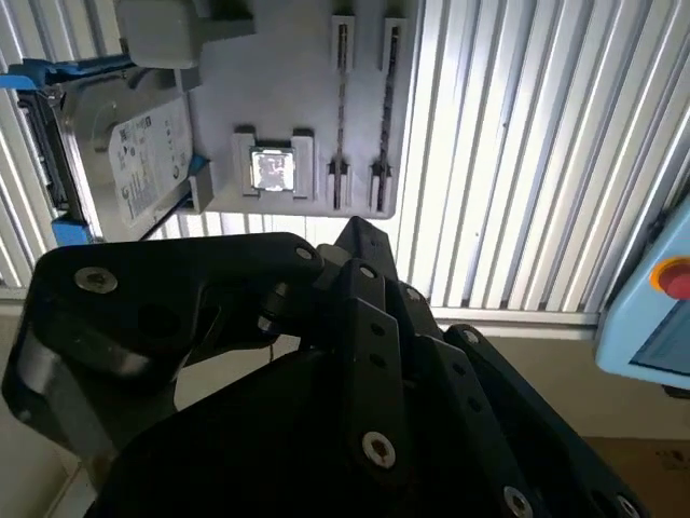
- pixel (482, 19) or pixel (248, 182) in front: pixel (482, 19)
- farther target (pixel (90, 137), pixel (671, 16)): pixel (671, 16)
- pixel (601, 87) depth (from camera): 33 centimetres
